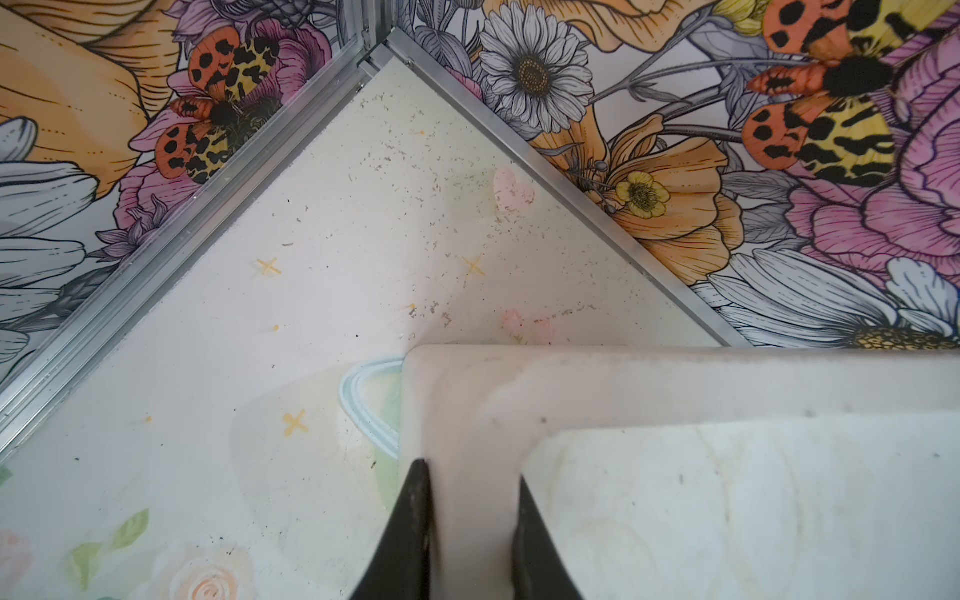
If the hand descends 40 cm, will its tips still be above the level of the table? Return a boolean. False.
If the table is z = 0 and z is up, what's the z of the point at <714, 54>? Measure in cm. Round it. 17
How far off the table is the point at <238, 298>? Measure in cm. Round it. 0
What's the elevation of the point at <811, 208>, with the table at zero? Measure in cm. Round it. 14
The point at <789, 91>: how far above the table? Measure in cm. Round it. 18
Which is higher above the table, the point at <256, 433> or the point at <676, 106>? point at <676, 106>
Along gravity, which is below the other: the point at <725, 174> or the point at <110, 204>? point at <110, 204>
